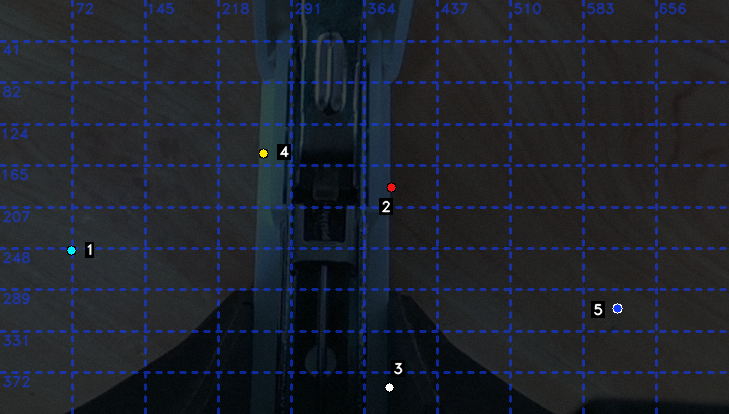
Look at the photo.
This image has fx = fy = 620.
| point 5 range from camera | 16.4cm |
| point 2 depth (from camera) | 15.6cm |
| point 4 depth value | 14.2cm |
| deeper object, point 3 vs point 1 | point 1 |
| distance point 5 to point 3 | 7.4cm |
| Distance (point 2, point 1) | 8.2cm |
